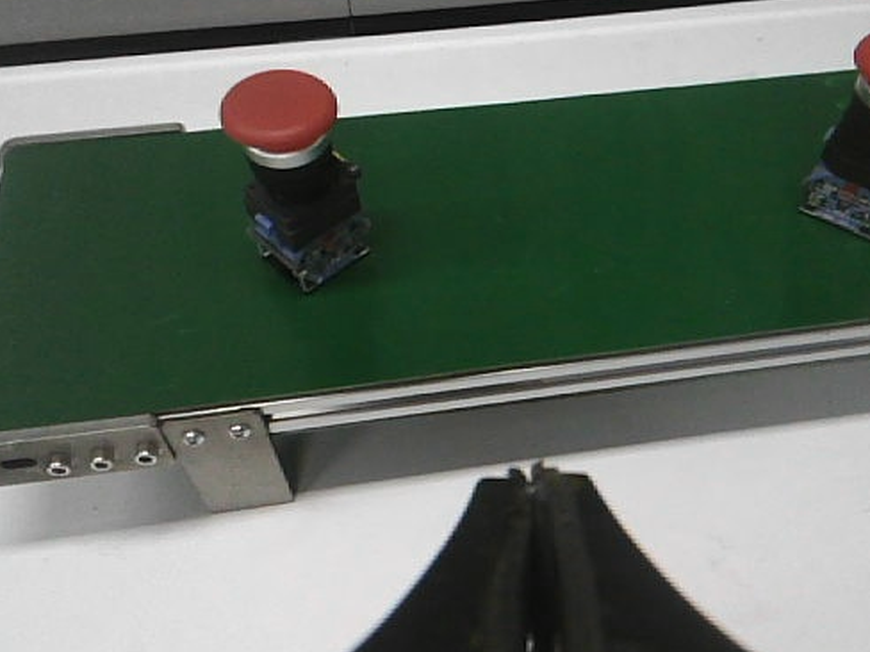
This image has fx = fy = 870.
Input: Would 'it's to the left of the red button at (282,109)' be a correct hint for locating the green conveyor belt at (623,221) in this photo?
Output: No.
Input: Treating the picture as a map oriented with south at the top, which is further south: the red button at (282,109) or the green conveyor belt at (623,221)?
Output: The red button.
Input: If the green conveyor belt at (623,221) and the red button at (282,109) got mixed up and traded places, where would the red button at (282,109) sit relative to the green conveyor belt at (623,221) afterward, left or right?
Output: Right.
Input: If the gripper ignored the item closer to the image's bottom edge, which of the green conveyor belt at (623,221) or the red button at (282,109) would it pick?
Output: The red button.
